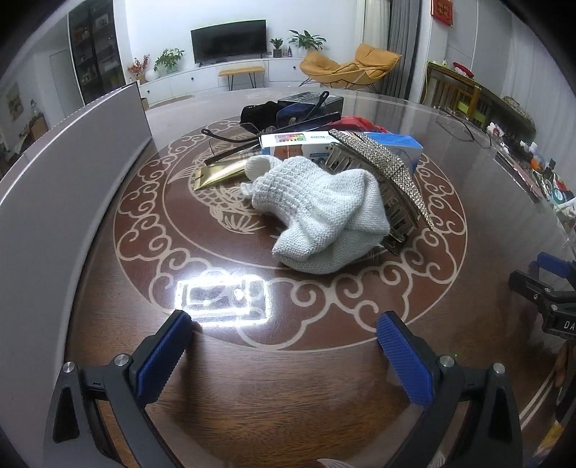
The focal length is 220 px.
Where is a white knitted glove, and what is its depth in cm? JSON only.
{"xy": [320, 212], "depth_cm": 10.9}
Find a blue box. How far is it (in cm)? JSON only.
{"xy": [396, 144], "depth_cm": 15.2}
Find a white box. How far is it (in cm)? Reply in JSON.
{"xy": [291, 141], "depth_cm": 14.8}
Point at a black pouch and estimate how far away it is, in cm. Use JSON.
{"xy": [263, 112], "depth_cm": 19.1}
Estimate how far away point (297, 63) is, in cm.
189.8
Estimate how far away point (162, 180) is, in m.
0.19
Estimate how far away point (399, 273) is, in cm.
13.0
